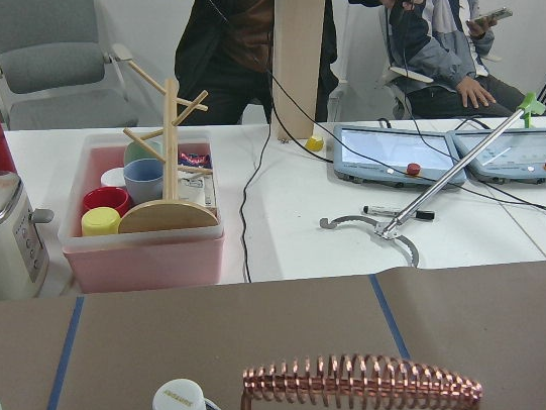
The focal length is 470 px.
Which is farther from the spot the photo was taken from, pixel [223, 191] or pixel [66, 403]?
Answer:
pixel [223, 191]
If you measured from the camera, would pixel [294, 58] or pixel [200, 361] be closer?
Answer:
pixel [200, 361]
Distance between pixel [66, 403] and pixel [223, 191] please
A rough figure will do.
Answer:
0.58 metres
